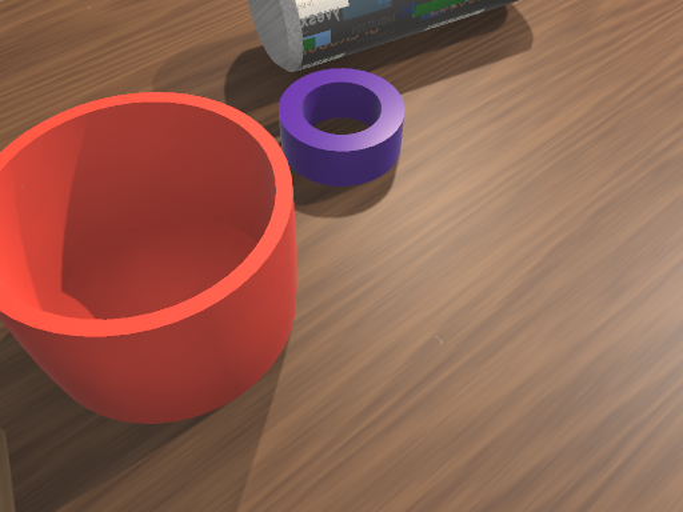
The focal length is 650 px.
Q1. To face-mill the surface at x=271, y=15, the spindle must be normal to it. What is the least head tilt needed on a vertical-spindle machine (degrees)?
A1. 90

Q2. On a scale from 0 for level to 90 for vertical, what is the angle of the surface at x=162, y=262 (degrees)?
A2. 0

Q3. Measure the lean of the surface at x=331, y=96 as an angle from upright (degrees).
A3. 0

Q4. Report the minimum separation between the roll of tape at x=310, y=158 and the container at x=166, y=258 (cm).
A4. 3.1

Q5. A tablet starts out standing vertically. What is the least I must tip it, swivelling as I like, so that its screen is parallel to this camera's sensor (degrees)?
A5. 53

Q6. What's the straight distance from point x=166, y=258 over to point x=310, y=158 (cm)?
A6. 6.6

